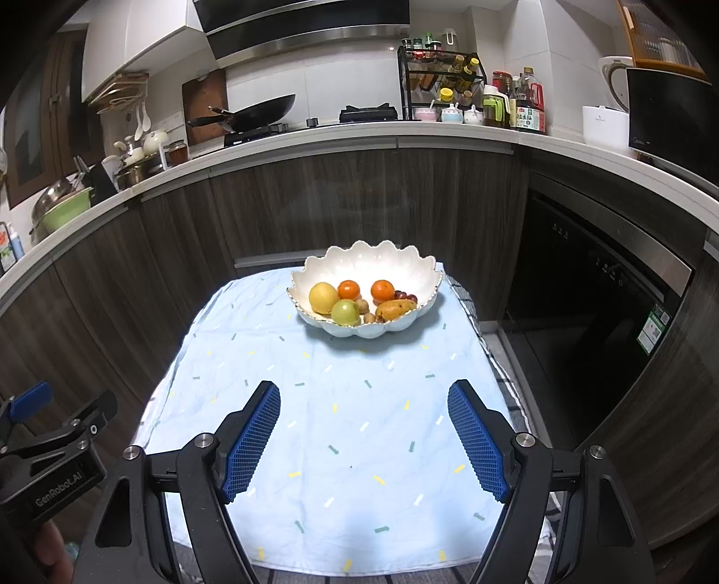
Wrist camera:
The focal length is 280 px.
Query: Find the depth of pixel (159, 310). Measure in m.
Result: 0.929 m
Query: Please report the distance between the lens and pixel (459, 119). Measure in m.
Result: 0.810 m
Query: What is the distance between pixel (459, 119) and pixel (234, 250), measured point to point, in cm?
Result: 95.5 cm
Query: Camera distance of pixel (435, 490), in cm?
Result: 25.3 cm
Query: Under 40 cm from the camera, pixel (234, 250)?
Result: no
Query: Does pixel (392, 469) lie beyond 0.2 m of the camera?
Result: yes
